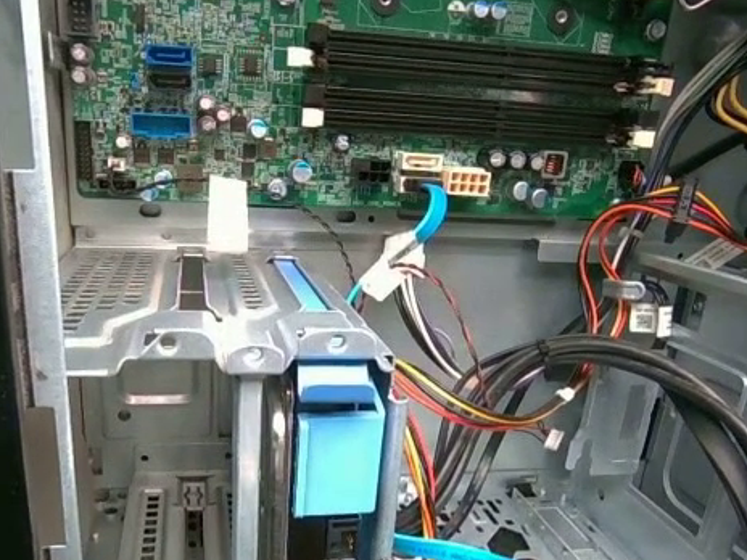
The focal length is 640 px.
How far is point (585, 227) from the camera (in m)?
0.303
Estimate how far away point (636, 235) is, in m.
0.282
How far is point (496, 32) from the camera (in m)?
0.257
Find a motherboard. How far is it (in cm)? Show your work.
Position in the image: (346, 87)
Opposite edges: (68, 93), (665, 93)
Size in the image = 665 - 68 = 597 px
Actual size: about 23.9 cm
Distance from the camera = focal length * actual size / size in the image = 640 * 23.9 / 597 = 25.6 cm
